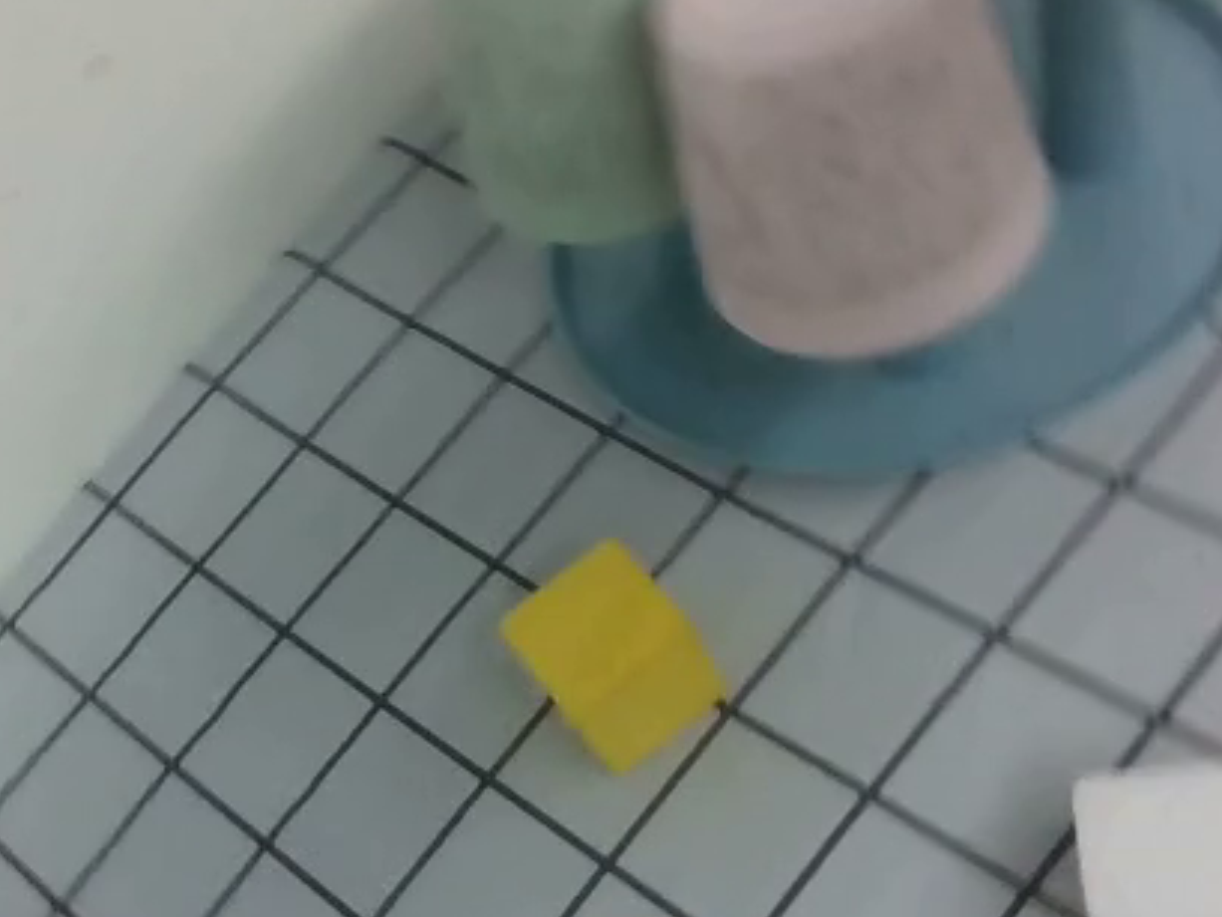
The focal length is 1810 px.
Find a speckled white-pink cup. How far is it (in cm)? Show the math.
Location: (844, 120)
Edges: (673, 152), (1011, 64)
Span in pixels = √((1011 - 673)² + (152 - 64)²) = 349 px
Real span ≈ 7.3 cm
Depth = focal length · real span / span in pixels = 1810 · 7.3 / 349 = 37.9 cm
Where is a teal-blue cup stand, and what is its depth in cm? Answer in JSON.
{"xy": [1151, 228], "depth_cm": 48.7}
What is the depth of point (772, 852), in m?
0.46
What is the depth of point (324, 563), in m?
0.57
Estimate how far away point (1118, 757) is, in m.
0.43
